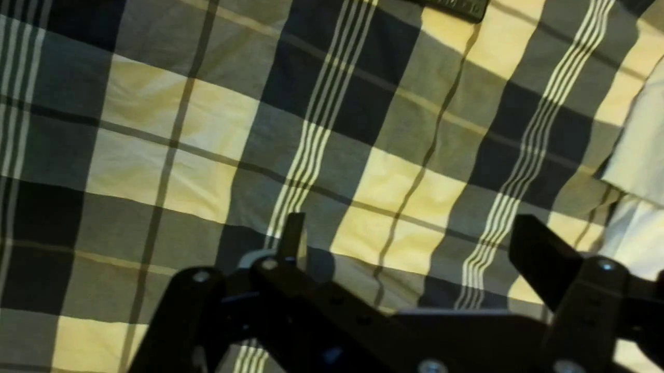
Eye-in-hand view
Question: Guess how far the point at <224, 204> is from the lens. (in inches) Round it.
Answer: 18

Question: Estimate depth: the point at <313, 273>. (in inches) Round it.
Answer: 21

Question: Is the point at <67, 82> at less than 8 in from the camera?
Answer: No

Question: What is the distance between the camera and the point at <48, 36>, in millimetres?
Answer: 375

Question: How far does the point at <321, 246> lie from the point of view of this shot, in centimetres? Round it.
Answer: 52

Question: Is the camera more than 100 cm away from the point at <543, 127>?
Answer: No

